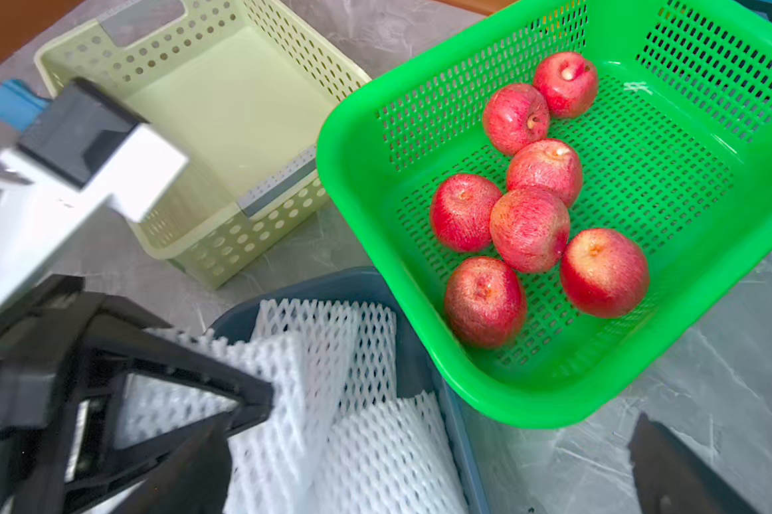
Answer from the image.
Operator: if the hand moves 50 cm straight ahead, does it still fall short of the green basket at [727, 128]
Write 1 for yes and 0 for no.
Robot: 0
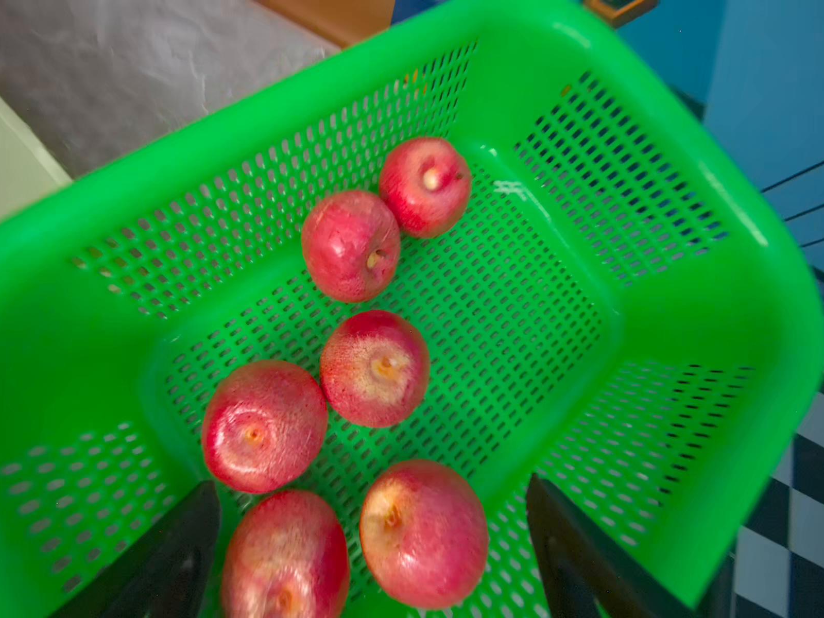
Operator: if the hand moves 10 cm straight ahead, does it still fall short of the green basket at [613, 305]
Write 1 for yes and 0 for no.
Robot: 1
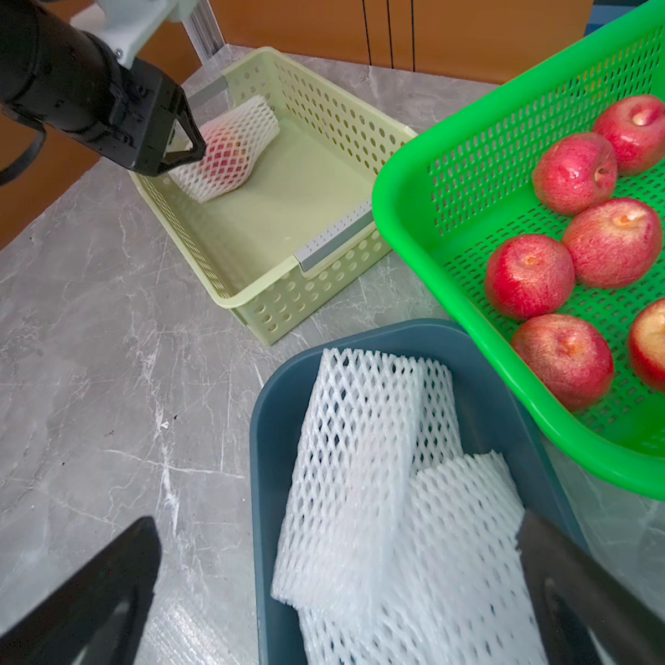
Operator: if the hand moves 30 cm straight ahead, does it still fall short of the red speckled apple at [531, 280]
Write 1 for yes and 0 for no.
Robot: 0
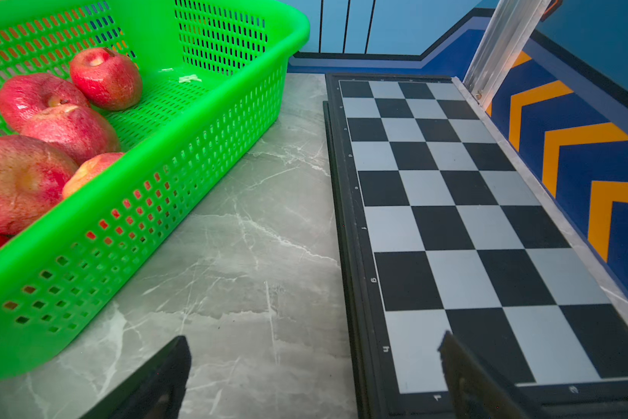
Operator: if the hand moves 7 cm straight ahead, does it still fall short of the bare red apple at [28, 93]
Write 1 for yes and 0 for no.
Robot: 1
